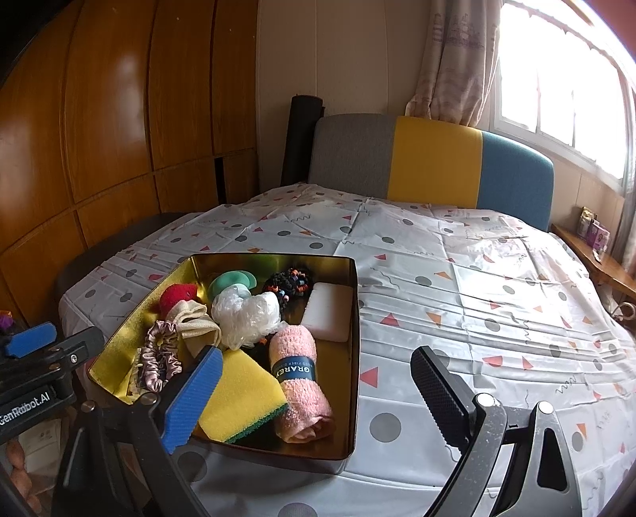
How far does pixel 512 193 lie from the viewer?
0.691 meters

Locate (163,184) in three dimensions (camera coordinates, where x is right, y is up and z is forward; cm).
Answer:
(-67.0, 40.8, 86.4)

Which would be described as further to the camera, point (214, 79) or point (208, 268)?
point (214, 79)

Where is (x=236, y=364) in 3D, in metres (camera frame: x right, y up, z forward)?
(-0.072, -0.077, 0.201)

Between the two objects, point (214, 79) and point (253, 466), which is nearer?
point (253, 466)

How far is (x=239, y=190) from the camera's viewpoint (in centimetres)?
131.6

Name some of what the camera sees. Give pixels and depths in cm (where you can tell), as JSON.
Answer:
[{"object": "clear plastic puff", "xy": [245, 314]}, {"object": "table", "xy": [477, 286], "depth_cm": 38.6}, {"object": "white foam block", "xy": [332, 311], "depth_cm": 29.8}, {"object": "rolled pink towel", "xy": [298, 378], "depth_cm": 19.5}, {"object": "yellow sponge", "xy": [243, 394], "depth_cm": 16.2}, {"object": "gold tin box", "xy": [355, 318]}]

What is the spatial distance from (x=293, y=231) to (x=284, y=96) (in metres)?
1.129

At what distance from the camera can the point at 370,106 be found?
3.308 feet

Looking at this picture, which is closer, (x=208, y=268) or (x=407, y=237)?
(x=208, y=268)

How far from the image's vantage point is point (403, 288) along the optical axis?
0.376 m

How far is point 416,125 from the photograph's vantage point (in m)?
0.795

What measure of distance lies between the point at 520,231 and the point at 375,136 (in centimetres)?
67.9

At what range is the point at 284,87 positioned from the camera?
111.1 cm

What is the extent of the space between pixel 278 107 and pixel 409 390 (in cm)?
153.2

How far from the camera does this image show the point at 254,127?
128.5 cm

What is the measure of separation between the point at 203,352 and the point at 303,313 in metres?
0.224

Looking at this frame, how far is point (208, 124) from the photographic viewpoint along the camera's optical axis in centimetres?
96.9
